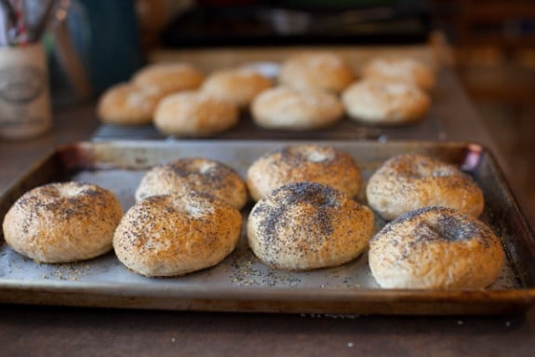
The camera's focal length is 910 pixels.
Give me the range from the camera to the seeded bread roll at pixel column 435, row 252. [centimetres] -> 69.5 cm
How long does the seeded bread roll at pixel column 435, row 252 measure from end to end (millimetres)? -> 103 mm
